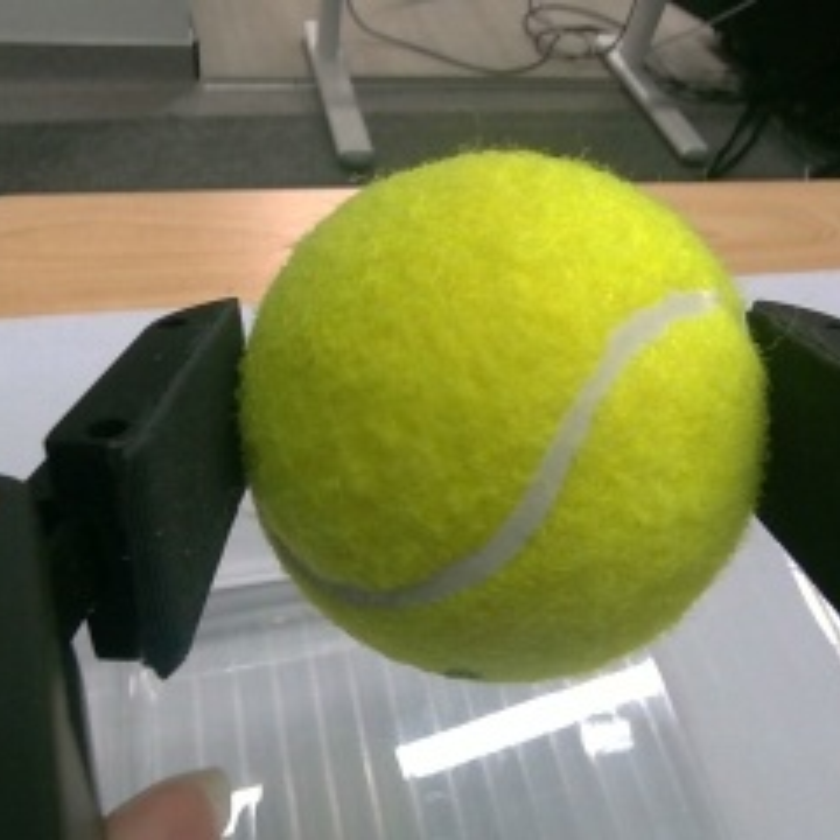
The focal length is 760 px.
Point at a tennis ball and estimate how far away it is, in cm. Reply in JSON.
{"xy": [502, 379], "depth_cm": 8.1}
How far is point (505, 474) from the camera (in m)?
0.08
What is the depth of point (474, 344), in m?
0.08
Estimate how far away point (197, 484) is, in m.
0.09
